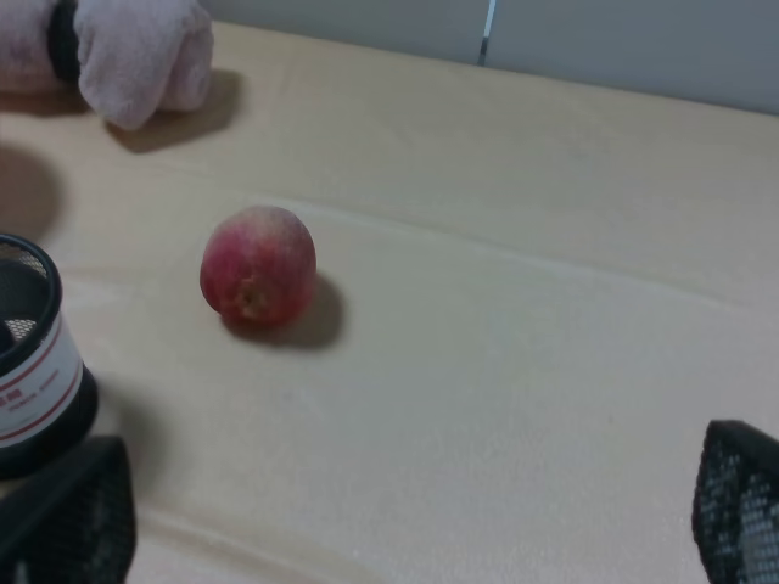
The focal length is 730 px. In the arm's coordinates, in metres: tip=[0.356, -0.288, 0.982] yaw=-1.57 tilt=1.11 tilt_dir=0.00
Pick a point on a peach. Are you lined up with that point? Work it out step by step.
Peach: pixel (258, 267)
Spot straight below the gripper: below the image
Gap right in the image ≈ -0.075 m
Gap up in the image ≈ 0.230 m
Image right, in the arm's axes = (cos(yaw), sin(yaw)) = (cos(-1.57), sin(-1.57)) = (0.001, -1.000)
Image up, in the arm's axes = (-sin(yaw), cos(yaw)) = (1.000, 0.001)
Move = gap right × image right + gap up × image up = -0.075 × (0.001, -1.000) + 0.230 × (1.000, 0.001) = (0.230, 0.075) m
Goal = tip + move = (0.356, -0.288) + (0.230, 0.075) = (0.586, -0.213) m
Distance to move = √(0.230² + 0.075²) = 0.242 m
Lined up (within 0.02 m)? 0.242 ≥ 0.02, so no
